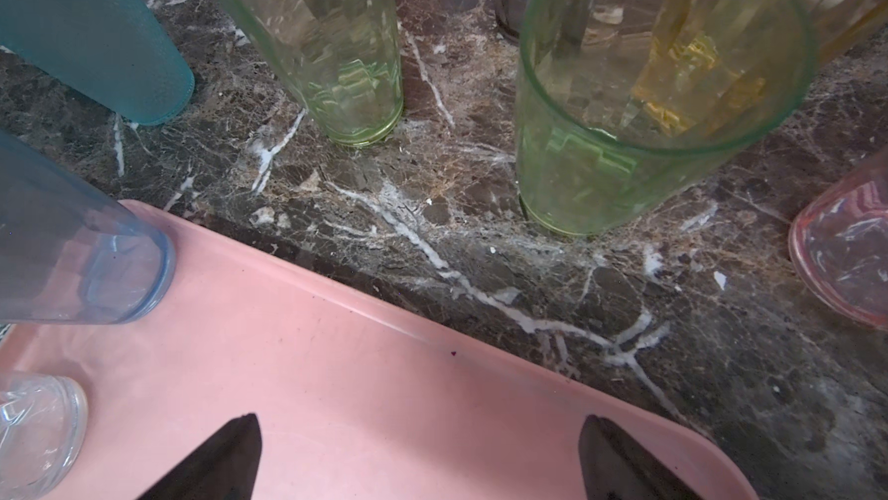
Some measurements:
Quick one: depth of the tray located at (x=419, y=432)? Use mm.
161 millimetres
how far sideways is the frosted tumbler located at (x=52, y=254) from the tool tip
Use mm.
157 millimetres left
How far is it, along the gripper's heading, from the fingertips to the frosted tumbler located at (x=52, y=254)? Use mm.
68 millimetres
How far above or below the gripper's pointing line is the frosted tumbler located at (x=52, y=254) in the wrist camera image? Use mm.
19 millimetres up
